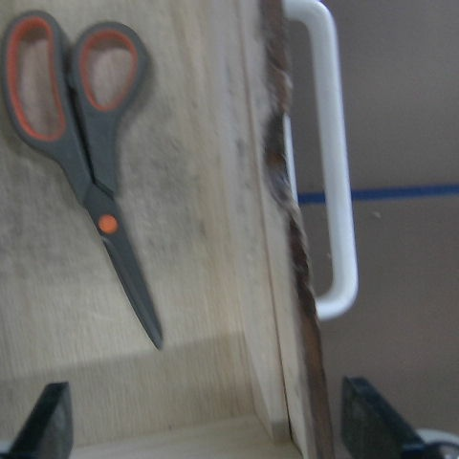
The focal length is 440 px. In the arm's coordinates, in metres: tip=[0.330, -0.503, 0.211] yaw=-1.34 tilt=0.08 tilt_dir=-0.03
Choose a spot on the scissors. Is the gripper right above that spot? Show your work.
Scissors: pixel (77, 138)
Where the gripper would land: (189, 324)
Error right in the image: about -0.058 m
Error up in the image: about 0.106 m
Image right, in the arm's axes = (cos(yaw), sin(yaw)) = (cos(-1.34), sin(-1.34)) = (0.229, -0.973)
Image up, in the arm's axes = (-sin(yaw), cos(yaw)) = (0.973, 0.229)
Move = error right * image right + error up * image up = -0.058 * (0.229, -0.973) + 0.106 * (0.973, 0.229) = (0.090, 0.081) m
New position = tip + move = (0.330, -0.503) + (0.090, 0.081) = (0.420, -0.422) m
Length of the move = sqrt(0.090^2 + 0.081^2) = 0.121 m
Lined up (within 0.02 m)? 0.121 >= 0.02, so no
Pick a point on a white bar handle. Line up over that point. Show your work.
White bar handle: pixel (331, 112)
Where the gripper would land: (189, 324)
Error right in the image: about 0.071 m
Error up in the image: about 0.113 m
Image right, in the arm's axes = (cos(yaw), sin(yaw)) = (cos(-1.34), sin(-1.34)) = (0.229, -0.973)
Image up, in the arm's axes = (-sin(yaw), cos(yaw)) = (0.973, 0.229)
Move = error right * image right + error up * image up = 0.071 * (0.229, -0.973) + 0.113 * (0.973, 0.229) = (0.126, -0.043) m
New position = tip + move = (0.330, -0.503) + (0.126, -0.043) = (0.456, -0.546) m
Length of the move = sqrt(0.126^2 + (-0.043)^2) = 0.133 m
Lined up before moving (within 0.02 m)? 0.133 >= 0.02, so no
